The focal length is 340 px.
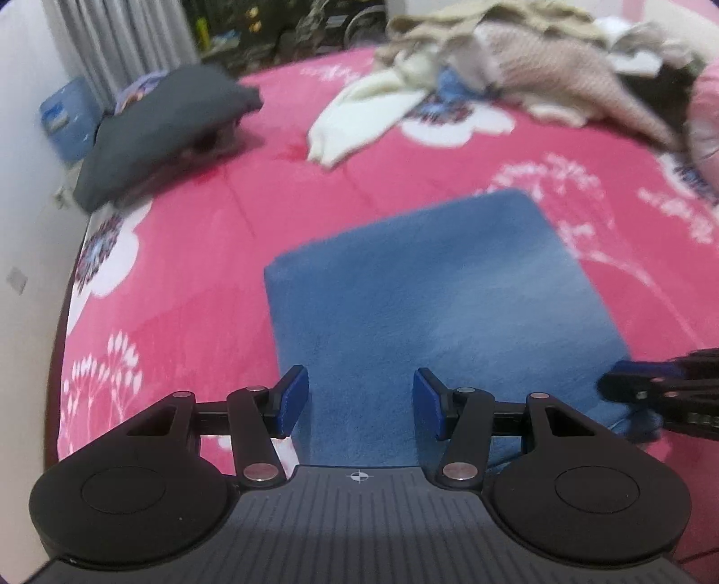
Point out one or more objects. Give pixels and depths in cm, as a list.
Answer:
- folded dark grey garment (162,130): 37.5 cm
- pink blanket (279,189): 37.5 cm

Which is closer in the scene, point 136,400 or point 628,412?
point 628,412

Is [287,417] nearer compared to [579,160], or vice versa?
[287,417]

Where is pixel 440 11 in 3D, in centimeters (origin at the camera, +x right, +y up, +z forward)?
(14.6, 52.8, 44.3)

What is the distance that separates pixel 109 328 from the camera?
0.28 metres

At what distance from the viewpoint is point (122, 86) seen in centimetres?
105.1

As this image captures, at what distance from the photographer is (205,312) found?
0.910 ft

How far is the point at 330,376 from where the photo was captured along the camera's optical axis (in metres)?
0.19

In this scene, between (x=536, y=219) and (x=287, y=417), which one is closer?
(x=287, y=417)

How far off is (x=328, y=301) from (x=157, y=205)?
35.0 centimetres

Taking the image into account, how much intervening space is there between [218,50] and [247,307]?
204.8 cm

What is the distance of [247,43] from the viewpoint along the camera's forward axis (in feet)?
7.69

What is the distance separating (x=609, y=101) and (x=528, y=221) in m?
0.39

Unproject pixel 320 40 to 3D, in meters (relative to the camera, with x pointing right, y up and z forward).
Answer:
(-0.274, 1.716, 1.768)

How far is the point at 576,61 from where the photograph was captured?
360 millimetres

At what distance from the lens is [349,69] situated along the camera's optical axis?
2.094 feet

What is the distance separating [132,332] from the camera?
0.28 meters

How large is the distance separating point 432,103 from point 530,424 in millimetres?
553
